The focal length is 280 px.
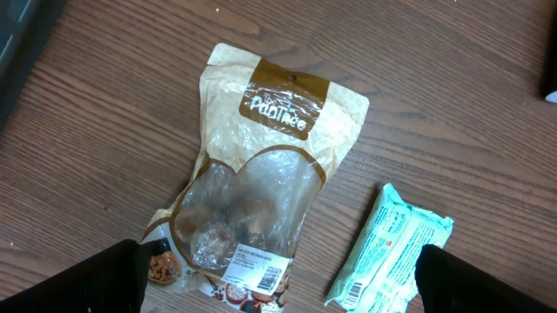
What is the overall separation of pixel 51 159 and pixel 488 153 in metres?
0.427

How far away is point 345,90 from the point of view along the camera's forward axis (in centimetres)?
27.0

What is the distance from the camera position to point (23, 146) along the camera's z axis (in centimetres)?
25.5

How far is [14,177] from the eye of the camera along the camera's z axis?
255 millimetres

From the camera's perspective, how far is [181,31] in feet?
0.869

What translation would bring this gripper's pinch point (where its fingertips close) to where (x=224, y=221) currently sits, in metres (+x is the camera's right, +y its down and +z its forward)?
(-0.045, 0.019, 0.136)

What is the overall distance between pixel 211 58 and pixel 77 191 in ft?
0.572

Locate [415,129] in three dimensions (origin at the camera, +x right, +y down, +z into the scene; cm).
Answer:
(13.7, -2.8, 28.4)

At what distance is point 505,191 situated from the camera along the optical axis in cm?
29.2

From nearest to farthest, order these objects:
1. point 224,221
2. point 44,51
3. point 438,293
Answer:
point 438,293
point 224,221
point 44,51

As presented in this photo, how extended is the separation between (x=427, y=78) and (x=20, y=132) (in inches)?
15.40

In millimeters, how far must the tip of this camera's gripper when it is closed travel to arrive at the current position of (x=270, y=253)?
151

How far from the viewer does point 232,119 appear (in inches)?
9.51

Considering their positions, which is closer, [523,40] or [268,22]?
[268,22]

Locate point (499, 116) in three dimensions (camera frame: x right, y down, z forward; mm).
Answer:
(229, -42, 290)

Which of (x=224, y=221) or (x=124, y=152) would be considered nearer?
(x=224, y=221)

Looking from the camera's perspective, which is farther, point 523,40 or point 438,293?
point 523,40

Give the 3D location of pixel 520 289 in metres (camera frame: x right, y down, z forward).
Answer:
(0.254, 0.139, 0.295)

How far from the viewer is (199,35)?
0.266m

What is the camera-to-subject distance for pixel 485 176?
290 mm

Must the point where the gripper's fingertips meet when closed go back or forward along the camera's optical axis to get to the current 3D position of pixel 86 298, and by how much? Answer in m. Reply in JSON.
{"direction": "back", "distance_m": 0.025}

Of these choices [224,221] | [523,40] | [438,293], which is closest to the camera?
[438,293]

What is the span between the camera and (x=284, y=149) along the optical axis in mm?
254

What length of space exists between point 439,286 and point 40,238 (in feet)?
1.055

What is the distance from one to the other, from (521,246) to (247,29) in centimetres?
35.9

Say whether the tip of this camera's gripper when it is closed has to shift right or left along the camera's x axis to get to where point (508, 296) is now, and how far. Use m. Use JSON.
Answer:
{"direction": "right", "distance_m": 0.051}

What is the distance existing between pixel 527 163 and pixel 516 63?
0.105 metres
